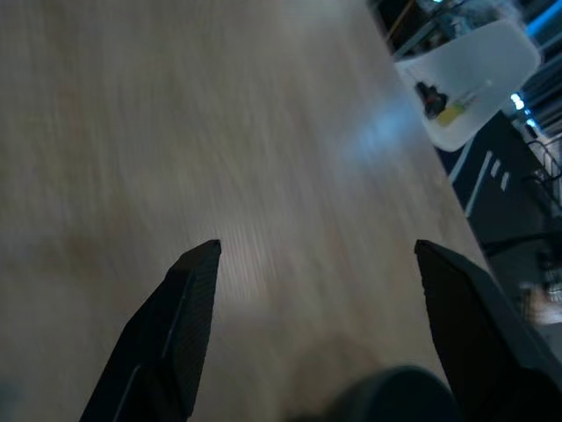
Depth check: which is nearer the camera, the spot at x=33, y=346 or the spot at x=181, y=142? the spot at x=33, y=346
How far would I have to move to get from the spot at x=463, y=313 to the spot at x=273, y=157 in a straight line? about 19.2 centimeters
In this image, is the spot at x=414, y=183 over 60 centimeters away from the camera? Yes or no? no
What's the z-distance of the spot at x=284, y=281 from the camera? about 20.8 centimeters
